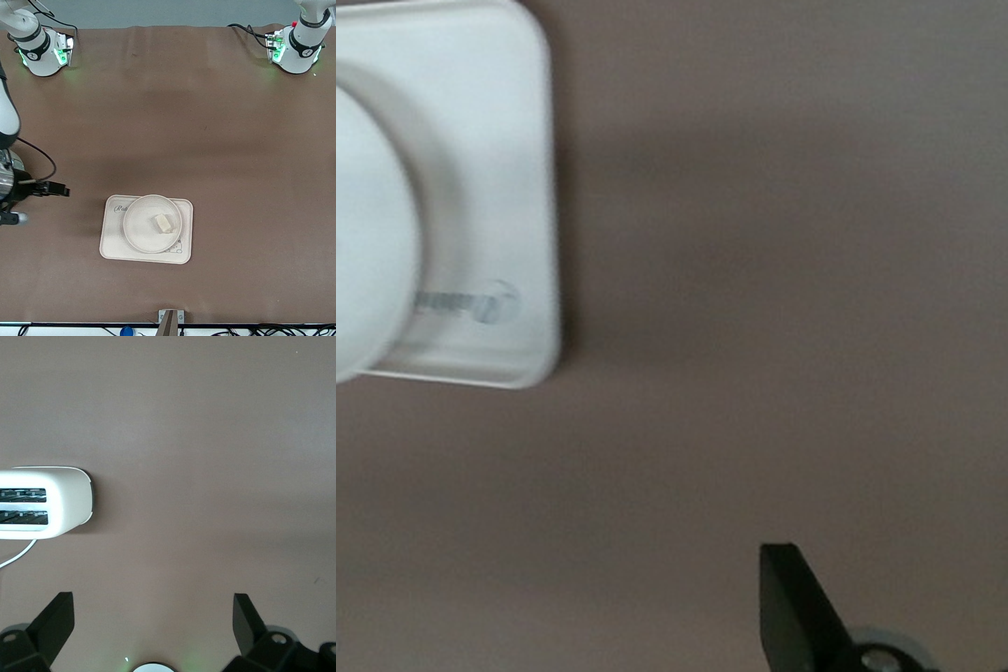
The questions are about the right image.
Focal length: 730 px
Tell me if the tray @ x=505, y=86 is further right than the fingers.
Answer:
no
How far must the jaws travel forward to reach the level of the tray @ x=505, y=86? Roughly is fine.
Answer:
25 cm
